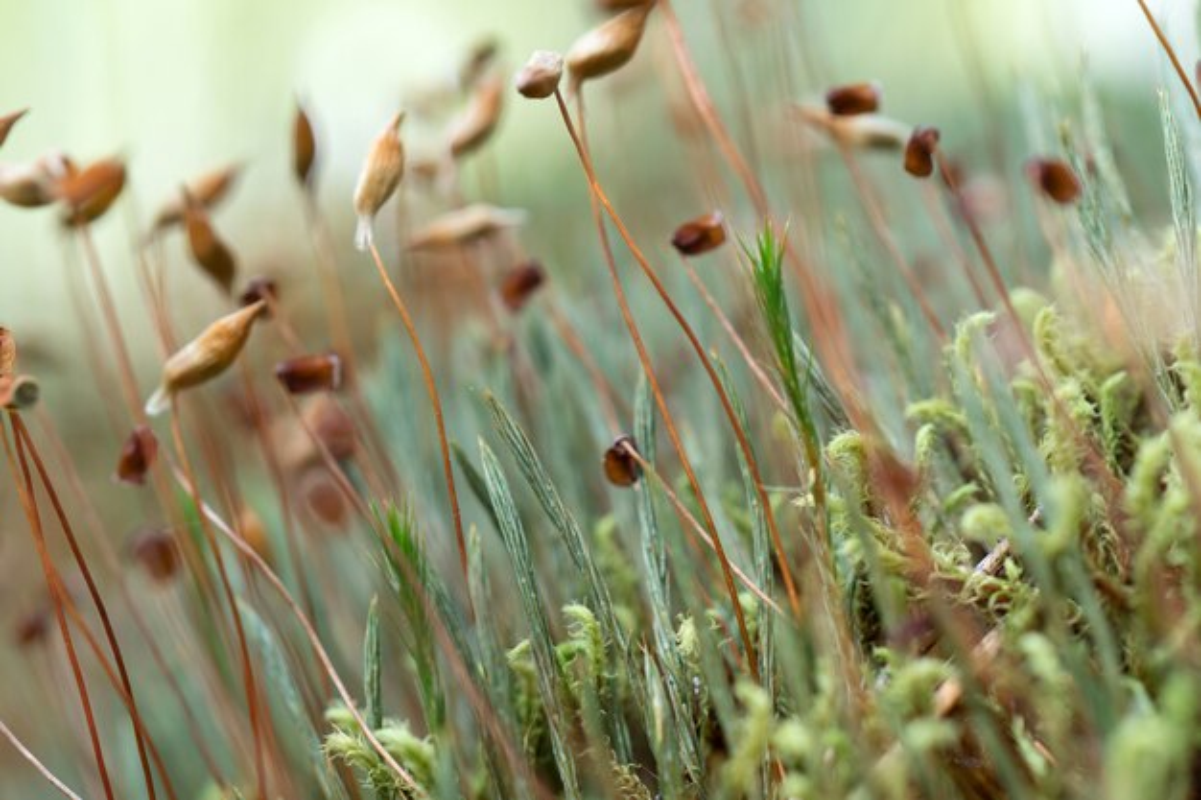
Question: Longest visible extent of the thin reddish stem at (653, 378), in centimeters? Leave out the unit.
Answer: 2.8

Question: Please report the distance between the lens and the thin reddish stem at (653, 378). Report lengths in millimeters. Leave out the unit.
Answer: 84

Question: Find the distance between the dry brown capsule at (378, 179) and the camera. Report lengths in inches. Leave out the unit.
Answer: 3.6

